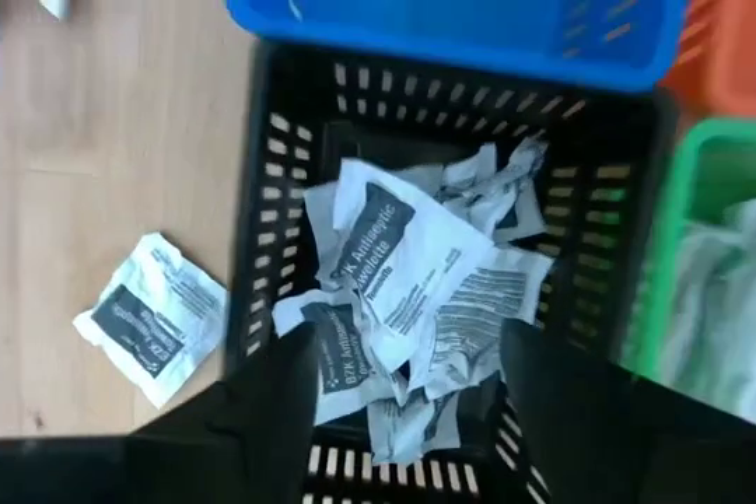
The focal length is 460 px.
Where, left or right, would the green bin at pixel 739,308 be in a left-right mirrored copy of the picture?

left

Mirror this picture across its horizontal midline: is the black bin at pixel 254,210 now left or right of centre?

left

